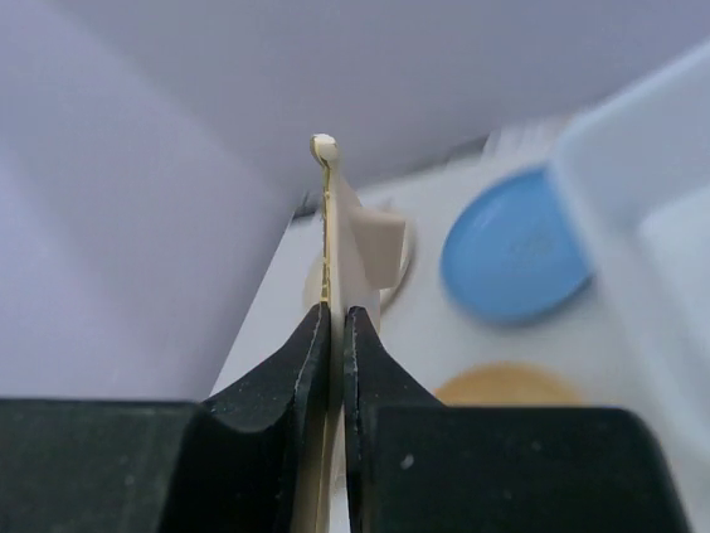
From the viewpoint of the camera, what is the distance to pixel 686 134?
15.88 inches

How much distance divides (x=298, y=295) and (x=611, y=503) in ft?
2.553

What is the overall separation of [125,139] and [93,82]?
0.096 meters

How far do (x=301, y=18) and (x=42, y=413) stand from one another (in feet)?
2.361

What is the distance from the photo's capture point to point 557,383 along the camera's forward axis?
422mm

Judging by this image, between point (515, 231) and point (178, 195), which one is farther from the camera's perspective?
point (178, 195)

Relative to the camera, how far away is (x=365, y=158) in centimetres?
88.2

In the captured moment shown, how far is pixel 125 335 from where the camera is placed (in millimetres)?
784

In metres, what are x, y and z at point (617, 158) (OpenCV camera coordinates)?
(0.224, -0.092, 0.414)

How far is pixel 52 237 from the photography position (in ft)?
2.375

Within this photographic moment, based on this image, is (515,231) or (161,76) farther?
(161,76)

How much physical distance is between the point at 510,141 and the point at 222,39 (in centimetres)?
45.4

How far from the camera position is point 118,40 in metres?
0.812

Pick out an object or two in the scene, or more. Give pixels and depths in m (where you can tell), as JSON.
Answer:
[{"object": "bin", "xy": [687, 182], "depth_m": 0.432}, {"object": "tray", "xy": [325, 232]}]

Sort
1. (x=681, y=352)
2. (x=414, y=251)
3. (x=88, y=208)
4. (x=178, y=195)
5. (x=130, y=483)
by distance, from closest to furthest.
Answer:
1. (x=130, y=483)
2. (x=681, y=352)
3. (x=414, y=251)
4. (x=88, y=208)
5. (x=178, y=195)

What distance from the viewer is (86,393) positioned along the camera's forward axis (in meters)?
0.740

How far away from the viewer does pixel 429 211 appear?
68.7 cm

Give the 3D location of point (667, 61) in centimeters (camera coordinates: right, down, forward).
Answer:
(35.6, -23.3, 54.9)
